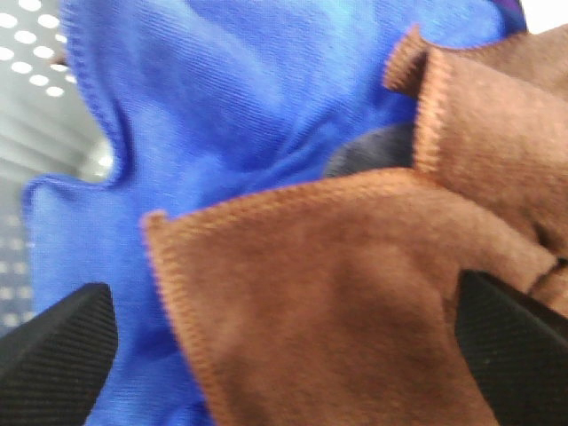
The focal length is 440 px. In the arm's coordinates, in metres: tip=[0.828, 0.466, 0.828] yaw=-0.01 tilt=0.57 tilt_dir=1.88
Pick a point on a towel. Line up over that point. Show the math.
Towel: pixel (355, 294)
Going straight down, the gripper lands at: (282, 308)
Offset right in the picture ≈ 0.020 m
Offset up in the picture ≈ 0.004 m
Picture right, in the arm's axes = (cos(yaw), sin(yaw)) = (cos(-0.01), sin(-0.01)) = (1.000, -0.010)
Picture up, in the arm's axes = (-sin(yaw), cos(yaw)) = (0.010, 1.000)
Move = offset right * picture right + offset up * picture up = 0.020 * (1.000, -0.010) + 0.004 * (0.010, 1.000) = (0.020, 0.004) m
Goal = tip + move = (0.828, 0.466) + (0.020, 0.004) = (0.848, 0.470) m
Distance to move = sqrt(0.020^2 + 0.004^2) = 0.02040 m
Already lined up (within 0.02 m)? 0.02040 >= 0.02, so no
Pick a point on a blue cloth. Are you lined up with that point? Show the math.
Blue cloth: pixel (249, 98)
Going straight down, the gripper lands at: (282, 308)
Offset right in the picture ≈ -0.019 m
Offset up in the picture ≈ 0.076 m
Picture right, in the arm's axes = (cos(yaw), sin(yaw)) = (cos(-0.01), sin(-0.01)) = (1.000, -0.010)
Picture up, in the arm's axes = (-sin(yaw), cos(yaw)) = (0.010, 1.000)
Move = offset right * picture right + offset up * picture up = -0.019 * (1.000, -0.010) + 0.076 * (0.010, 1.000) = (-0.018, 0.076) m
Goal = tip + move = (0.828, 0.466) + (-0.018, 0.076) = (0.810, 0.542) m
Distance to move = sqrt((-0.018)^2 + 0.076^2) = 0.078 m
Lined up (within 0.02 m)? 0.078 >= 0.02, so no
